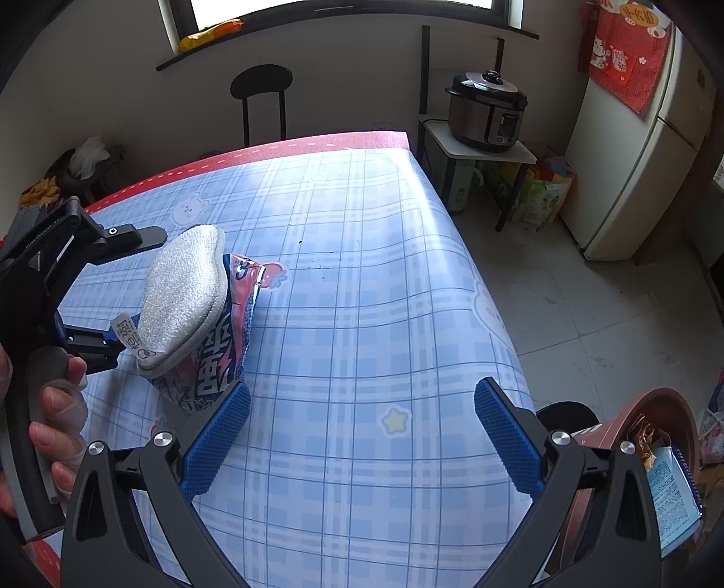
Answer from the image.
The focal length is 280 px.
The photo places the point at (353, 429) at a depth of 5.9 in.
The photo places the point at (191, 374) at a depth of 5.9 in.
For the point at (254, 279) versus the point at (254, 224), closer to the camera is the point at (254, 279).
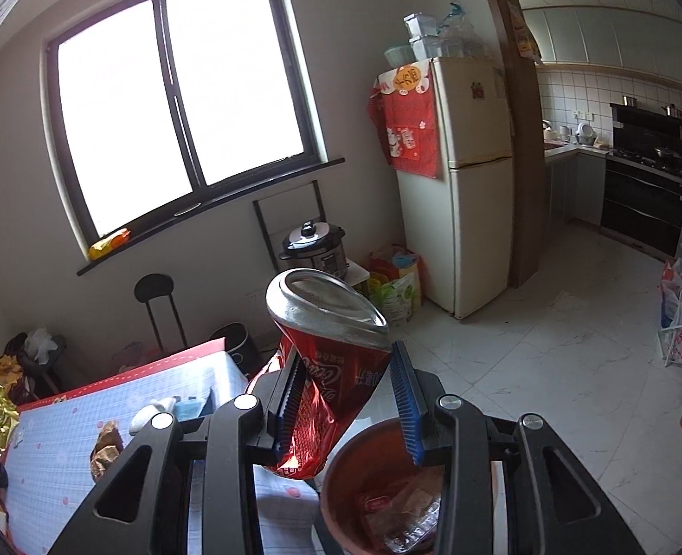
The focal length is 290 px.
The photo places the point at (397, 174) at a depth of 59.8 in.
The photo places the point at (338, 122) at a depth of 55.4 in.
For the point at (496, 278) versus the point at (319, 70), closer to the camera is the point at (319, 70).
